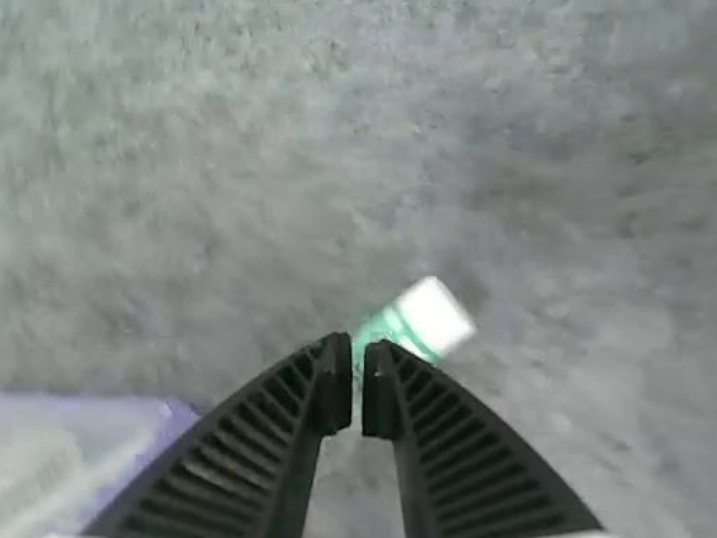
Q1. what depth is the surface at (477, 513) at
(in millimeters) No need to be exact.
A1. 87

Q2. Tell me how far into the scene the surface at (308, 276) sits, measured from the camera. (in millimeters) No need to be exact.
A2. 211

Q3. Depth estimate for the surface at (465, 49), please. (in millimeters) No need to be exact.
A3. 195

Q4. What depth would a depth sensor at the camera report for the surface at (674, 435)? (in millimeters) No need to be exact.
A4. 181

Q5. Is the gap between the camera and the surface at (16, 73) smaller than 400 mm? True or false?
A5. True.

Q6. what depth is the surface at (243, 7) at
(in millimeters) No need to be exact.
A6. 214

